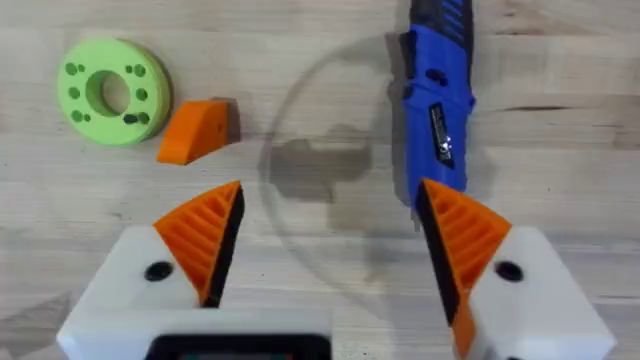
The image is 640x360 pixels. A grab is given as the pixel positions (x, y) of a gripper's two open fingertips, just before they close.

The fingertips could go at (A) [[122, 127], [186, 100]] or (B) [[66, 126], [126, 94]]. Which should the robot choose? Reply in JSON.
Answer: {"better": "B", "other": "finger_hits_object"}

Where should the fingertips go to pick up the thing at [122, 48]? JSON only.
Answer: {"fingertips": [[111, 27], [119, 89]]}

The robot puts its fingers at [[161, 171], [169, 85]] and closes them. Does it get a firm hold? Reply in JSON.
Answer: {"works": false, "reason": "slips"}

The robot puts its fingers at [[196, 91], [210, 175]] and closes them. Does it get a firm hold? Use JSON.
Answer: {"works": true}

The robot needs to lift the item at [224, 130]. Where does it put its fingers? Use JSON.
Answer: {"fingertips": [[188, 177], [190, 88]]}

